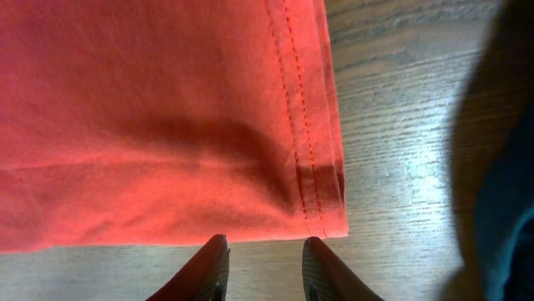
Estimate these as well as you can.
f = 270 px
1. Is the blue garment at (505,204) left or right of the robot hand?
right
2. From the gripper's perspective, how far above or below its aim is the blue garment (centimetres)? Positive means down.
-1.3
3. camera to the blue garment distance pls
(Unit: centimetres)
9.6
